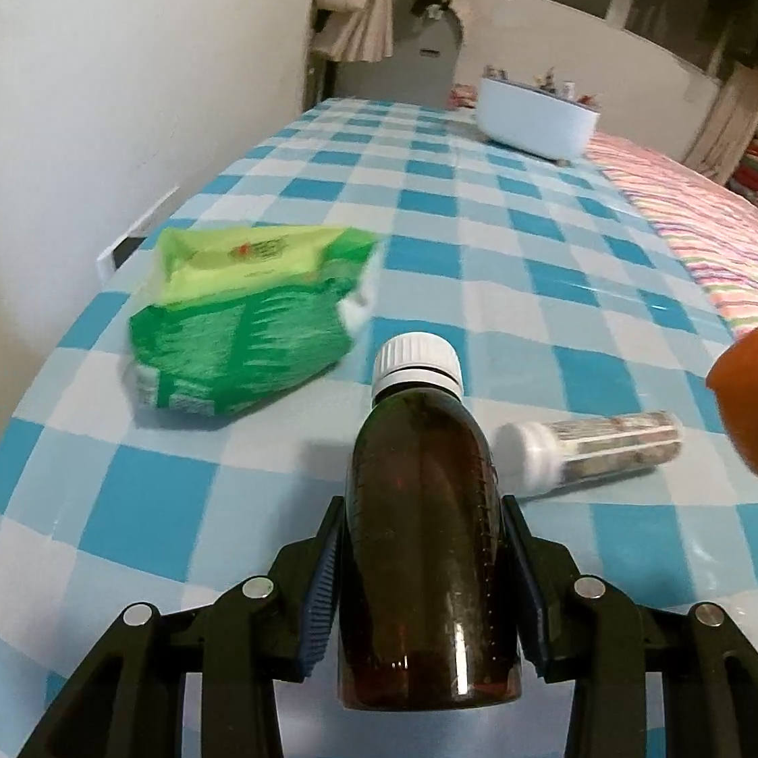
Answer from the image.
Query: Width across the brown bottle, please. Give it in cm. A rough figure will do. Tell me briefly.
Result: 4 cm or so.
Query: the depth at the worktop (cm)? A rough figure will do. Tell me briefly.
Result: Roughly 35 cm from the viewpoint.
